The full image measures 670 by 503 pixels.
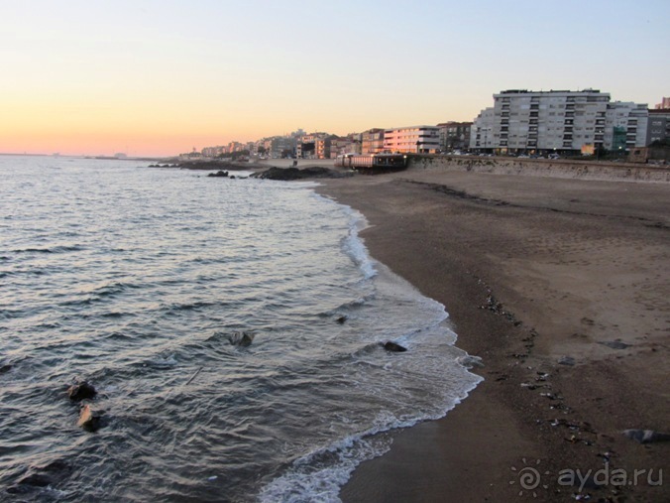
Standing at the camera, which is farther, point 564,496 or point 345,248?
point 345,248

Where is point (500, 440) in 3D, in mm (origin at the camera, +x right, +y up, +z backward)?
(2113, -2424, -6543)

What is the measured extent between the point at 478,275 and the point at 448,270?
117 cm

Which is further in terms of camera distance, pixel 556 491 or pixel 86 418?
pixel 86 418

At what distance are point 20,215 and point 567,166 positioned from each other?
51581mm

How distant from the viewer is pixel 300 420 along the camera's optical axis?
24.0 feet

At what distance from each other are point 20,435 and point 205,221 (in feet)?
84.8

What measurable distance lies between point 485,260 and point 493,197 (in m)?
21.4

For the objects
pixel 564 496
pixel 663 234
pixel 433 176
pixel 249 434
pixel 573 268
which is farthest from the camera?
pixel 433 176

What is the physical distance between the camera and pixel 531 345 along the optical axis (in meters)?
9.66

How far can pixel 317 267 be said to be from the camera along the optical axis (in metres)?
18.0

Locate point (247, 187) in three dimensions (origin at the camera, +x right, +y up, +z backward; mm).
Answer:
(-12551, 9218, -73125)

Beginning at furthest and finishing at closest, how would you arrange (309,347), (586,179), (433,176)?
(433,176), (586,179), (309,347)

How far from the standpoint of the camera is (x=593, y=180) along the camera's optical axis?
48375mm

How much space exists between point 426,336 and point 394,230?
14389 millimetres

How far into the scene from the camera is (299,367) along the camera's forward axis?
9.22 m

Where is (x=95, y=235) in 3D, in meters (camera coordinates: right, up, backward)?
(-11.84, 0.78, -25.28)

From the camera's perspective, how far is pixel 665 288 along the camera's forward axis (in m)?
12.1

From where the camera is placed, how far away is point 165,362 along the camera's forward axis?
30.9 ft

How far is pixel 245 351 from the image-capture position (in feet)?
33.0

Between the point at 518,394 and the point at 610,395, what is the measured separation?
1.25 meters

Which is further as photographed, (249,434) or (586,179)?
(586,179)

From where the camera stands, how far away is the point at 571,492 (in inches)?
209
